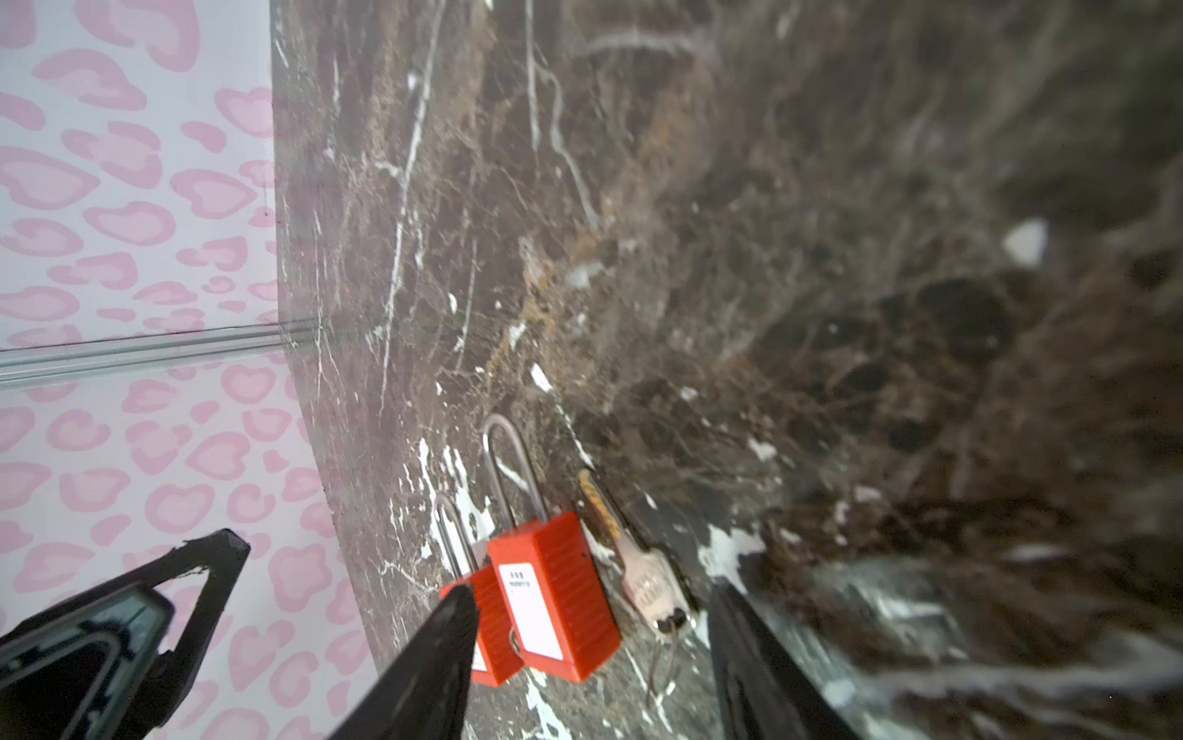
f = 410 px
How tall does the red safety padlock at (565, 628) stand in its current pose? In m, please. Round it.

0.02 m

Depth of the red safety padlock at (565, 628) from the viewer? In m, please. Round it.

0.13 m

